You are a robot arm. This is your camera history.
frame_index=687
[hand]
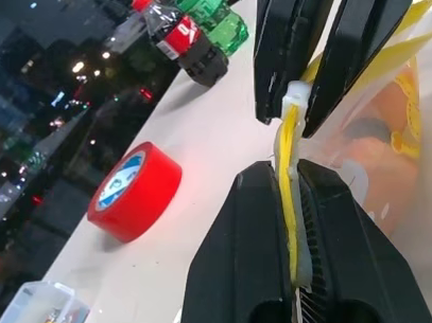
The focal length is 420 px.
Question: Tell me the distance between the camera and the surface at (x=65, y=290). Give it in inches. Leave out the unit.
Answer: 16.8

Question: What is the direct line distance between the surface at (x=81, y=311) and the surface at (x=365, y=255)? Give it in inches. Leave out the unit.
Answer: 15.9

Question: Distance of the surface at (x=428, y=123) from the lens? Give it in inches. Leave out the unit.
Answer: 8.9

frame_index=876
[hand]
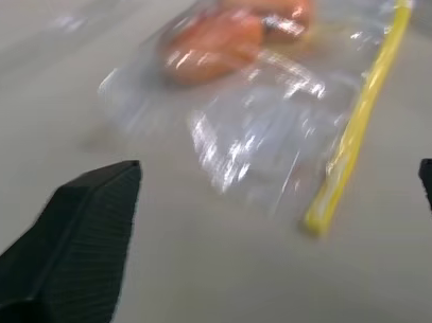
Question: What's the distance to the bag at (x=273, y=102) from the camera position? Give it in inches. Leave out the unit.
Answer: 9.7

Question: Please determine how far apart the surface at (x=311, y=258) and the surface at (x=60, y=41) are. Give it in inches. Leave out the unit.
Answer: 10.0

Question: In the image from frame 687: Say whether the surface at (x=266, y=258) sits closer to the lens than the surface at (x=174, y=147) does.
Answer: Yes.

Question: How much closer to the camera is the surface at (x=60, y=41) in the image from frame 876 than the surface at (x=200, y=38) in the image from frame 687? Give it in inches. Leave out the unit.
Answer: 9.2

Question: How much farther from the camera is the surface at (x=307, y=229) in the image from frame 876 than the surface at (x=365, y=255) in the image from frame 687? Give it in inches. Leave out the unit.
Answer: 4.7

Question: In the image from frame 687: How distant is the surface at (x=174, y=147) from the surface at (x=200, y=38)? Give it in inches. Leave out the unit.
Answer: 6.0

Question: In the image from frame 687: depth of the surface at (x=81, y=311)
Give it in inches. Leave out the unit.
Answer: 16.4

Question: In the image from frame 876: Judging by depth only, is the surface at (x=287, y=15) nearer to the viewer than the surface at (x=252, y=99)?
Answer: No.

